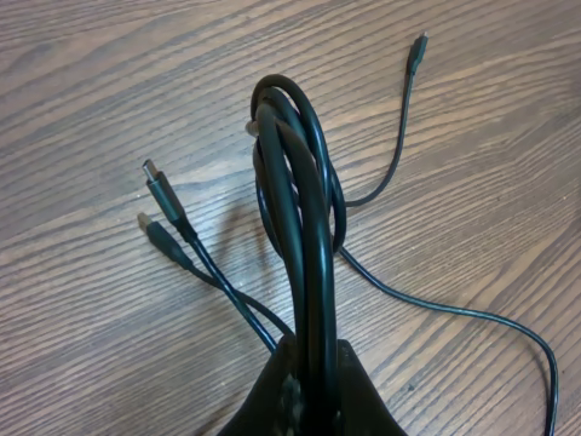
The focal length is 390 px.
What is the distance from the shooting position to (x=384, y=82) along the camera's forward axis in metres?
0.319

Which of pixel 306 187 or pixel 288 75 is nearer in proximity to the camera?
pixel 306 187

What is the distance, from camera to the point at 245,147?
286mm

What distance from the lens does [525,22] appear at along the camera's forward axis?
365mm

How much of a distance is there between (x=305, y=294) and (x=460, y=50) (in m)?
0.344

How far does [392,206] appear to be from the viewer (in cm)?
29.4

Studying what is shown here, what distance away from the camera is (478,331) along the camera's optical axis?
0.926 ft

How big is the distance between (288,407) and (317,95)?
0.888ft

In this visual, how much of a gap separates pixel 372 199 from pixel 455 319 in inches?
4.26

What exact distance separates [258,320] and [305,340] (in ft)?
0.601

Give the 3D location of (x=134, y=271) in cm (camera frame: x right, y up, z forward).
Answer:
(-9.6, -3.4, 25.4)

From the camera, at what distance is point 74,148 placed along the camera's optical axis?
10.47 inches

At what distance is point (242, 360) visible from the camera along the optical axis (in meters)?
0.252

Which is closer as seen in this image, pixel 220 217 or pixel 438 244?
pixel 220 217

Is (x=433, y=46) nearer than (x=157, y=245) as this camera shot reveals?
No

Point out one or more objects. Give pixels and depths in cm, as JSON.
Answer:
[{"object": "small plug", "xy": [420, 45], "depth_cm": 32.8}]

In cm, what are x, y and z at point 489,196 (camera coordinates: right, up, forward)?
(16.4, 1.7, 31.1)

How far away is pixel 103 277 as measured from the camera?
250mm
